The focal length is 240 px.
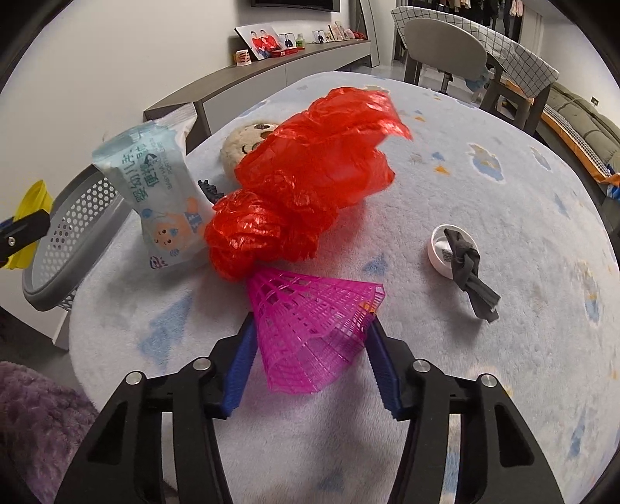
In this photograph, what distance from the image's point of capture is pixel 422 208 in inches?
6.92

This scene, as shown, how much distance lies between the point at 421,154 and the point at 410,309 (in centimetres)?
18.0

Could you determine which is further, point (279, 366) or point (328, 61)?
point (328, 61)

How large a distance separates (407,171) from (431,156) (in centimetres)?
5.2

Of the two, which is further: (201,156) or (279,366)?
(201,156)

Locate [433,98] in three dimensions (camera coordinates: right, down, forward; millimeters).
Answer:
(241, -330, 341)

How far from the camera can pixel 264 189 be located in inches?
4.60

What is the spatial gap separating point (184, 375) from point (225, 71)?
3.774ft

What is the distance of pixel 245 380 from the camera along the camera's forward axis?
0.293ft

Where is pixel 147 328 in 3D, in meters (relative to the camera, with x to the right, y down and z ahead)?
(-0.110, 0.043, 0.128)

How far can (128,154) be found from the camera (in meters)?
0.094

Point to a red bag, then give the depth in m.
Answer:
(306, 194), 0.108 m

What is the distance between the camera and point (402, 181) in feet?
0.636

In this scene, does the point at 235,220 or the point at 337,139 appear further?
the point at 235,220

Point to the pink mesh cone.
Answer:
(310, 322)

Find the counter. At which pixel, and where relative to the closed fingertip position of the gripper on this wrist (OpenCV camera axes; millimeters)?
(464, 175), offset (163, -132, 74)

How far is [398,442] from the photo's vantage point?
93 mm

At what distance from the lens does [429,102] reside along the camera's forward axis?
322mm

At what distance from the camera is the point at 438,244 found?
14.6 centimetres

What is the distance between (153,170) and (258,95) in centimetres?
89.7
